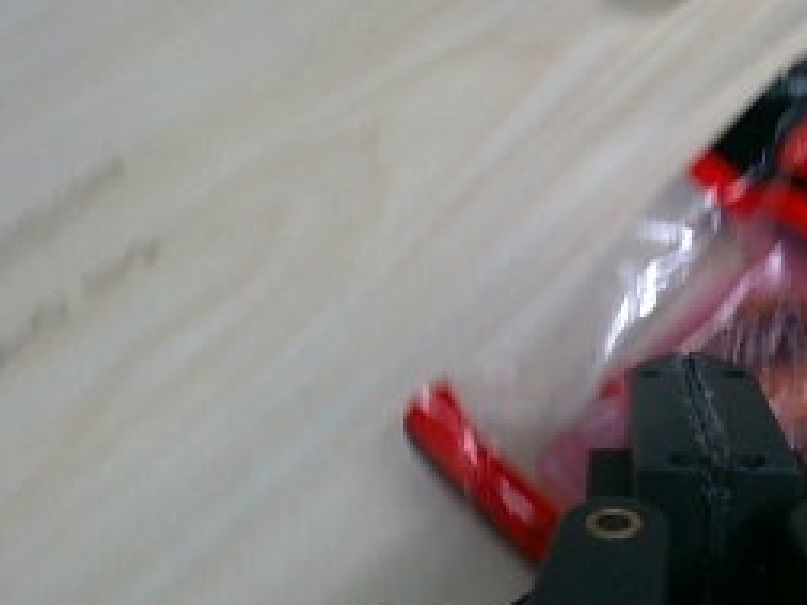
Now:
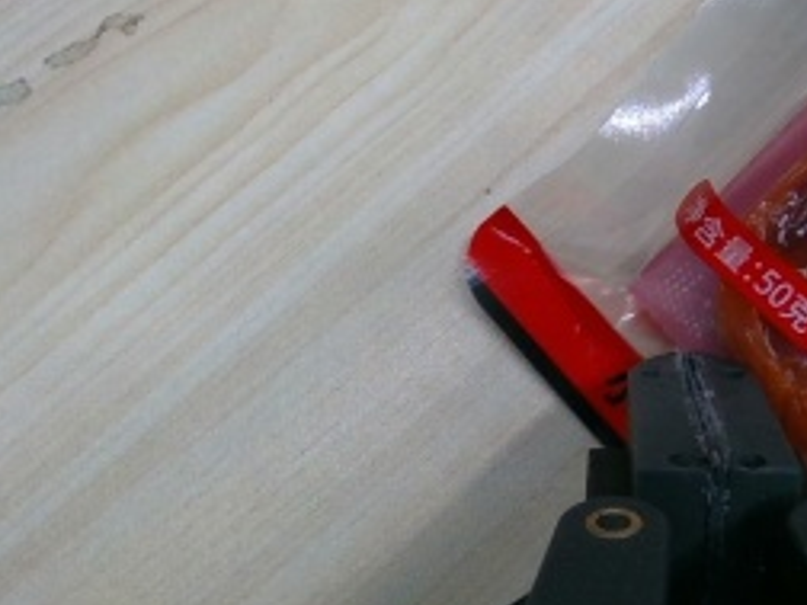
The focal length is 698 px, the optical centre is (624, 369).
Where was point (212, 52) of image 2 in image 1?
[217, 273]
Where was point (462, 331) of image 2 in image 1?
[411, 498]
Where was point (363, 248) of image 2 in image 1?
[333, 431]
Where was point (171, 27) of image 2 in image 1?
[185, 253]
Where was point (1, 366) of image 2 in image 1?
[36, 537]
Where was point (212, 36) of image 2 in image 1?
[218, 260]
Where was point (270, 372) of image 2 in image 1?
[255, 537]
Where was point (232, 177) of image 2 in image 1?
[229, 375]
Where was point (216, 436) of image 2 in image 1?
[209, 592]
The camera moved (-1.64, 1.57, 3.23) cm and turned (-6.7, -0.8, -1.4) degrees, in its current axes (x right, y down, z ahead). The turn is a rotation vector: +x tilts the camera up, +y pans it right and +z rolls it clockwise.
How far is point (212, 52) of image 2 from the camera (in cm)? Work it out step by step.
Match in image 1: (217, 273)
Lens distortion: small
With the camera's turn undone = (217, 273) rotated by (6.7, 0.8, 1.4) degrees = (224, 179)
Parallax in y = 179 - 52 = 127 px
Pixels from centre = 179 - 369 = -190 px
Depth = (focal length · move down - pixels from centre · move ahead) / parallax = (698 · 1.57 - (-190) · 3.23) / 127 = (1095.86 - (-613.7)) / 127 = 1709.56 / 127 = 13.5 cm
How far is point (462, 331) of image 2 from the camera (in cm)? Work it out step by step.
Match in image 1: (411, 498)
Lens distortion: small
With the camera's turn undone = (411, 498) rotated by (6.7, 0.8, 1.4) degrees = (422, 410)
Parallax in y = 410 - 331 = 79 px
Pixels from centre = 410 - 369 = 41 px
Depth = (focal length · move down - pixels from centre · move ahead) / parallax = (698 · 1.57 - 41 · 3.23) / 79 = (1095.86 - 132.43) / 79 = 963.43 / 79 = 12.2 cm
